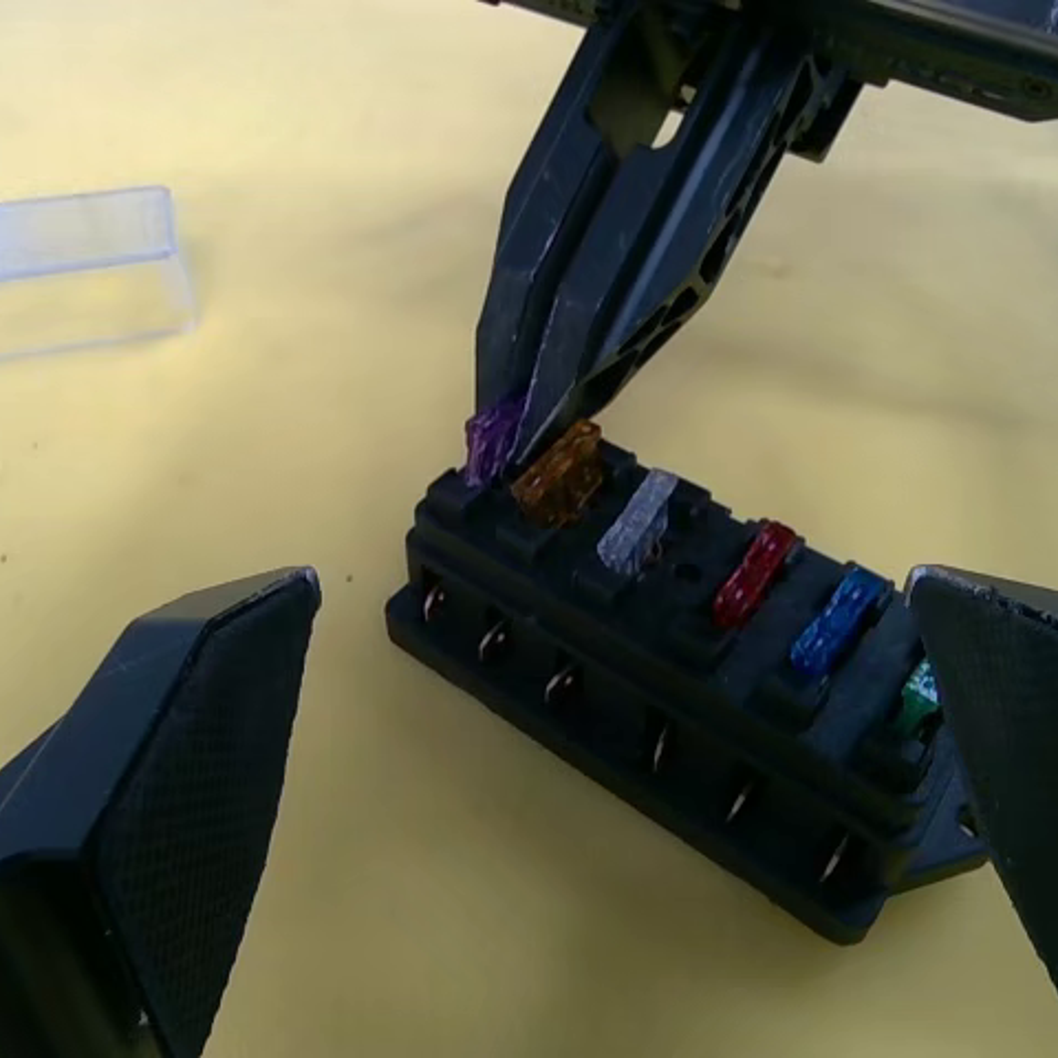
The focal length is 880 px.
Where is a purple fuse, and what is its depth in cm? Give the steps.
Pixel: (490, 428)
Edge pixels: (475, 485), (498, 404)
Apparent span = sqrt((498 - 475)**2 + (485 - 404)**2) = 84 px
Actual span ~ 1.4 cm
Depth = focal length * actual span / apparent span = 880 * 1.4 / 84 = 14.7 cm
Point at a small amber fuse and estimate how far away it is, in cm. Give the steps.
Pixel: (563, 479)
Edge pixels: (529, 517), (599, 447)
Apparent span = sqrt((599 - 529)**2 + (517 - 447)**2) = 99 px
Actual span ~ 1.7 cm
Depth = focal length * actual span / apparent span = 880 * 1.7 / 99 = 15.1 cm
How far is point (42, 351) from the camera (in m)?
0.21
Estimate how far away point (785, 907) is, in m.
0.13
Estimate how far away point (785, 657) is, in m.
0.13
